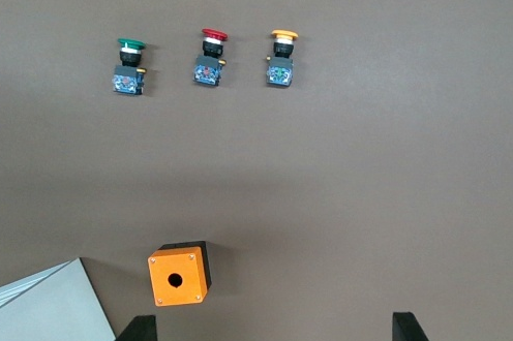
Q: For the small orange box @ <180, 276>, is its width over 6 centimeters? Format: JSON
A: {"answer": true}
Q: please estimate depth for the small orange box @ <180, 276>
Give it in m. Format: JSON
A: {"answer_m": 0.597}
